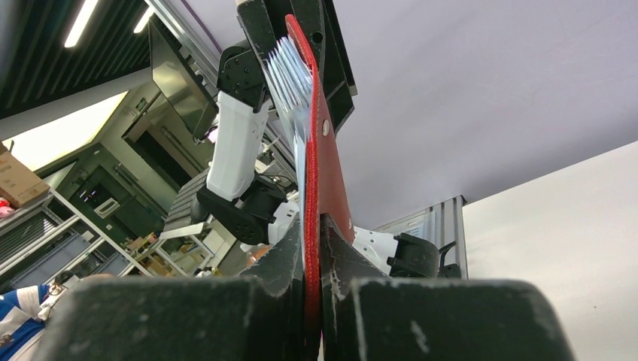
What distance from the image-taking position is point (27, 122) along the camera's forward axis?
3.121 metres

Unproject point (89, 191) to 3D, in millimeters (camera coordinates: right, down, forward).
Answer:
(-3013, 128, 4273)

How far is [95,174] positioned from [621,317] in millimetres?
5186

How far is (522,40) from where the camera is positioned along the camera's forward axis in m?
0.546

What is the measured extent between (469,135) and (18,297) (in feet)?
4.097

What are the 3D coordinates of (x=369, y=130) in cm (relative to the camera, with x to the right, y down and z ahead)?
(11.7, -11.4, 72.6)

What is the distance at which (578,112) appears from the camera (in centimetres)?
57.6

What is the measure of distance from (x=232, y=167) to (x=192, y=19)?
43.9cm

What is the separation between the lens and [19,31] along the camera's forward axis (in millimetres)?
2381

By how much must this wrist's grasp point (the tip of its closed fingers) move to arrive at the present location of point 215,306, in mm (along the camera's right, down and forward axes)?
(-9, -4, -117)

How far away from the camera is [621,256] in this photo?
1.364 ft

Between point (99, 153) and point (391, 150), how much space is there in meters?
4.812

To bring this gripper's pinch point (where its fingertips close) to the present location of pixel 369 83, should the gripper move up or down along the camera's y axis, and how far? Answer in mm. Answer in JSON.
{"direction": "up", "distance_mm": 218}

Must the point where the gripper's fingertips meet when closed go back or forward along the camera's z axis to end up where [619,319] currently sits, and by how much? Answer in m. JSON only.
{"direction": "forward", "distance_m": 0.217}

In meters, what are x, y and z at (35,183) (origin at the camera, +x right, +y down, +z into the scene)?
(-2.339, 0.012, 2.676)

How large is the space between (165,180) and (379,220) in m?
4.519

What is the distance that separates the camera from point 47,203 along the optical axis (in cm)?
286.7

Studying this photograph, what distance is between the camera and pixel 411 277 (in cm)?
44.8

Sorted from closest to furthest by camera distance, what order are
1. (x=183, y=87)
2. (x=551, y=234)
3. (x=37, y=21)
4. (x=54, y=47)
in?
(x=551, y=234) < (x=183, y=87) < (x=37, y=21) < (x=54, y=47)

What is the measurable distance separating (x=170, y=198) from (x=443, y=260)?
4.761 meters

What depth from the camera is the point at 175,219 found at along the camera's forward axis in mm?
804

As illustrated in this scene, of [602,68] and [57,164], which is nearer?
[602,68]

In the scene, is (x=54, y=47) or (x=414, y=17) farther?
(x=54, y=47)

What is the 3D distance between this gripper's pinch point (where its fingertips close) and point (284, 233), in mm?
355

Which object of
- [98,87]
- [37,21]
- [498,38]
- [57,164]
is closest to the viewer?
[498,38]

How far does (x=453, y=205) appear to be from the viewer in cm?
72.9

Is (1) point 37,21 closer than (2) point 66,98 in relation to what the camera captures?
Yes
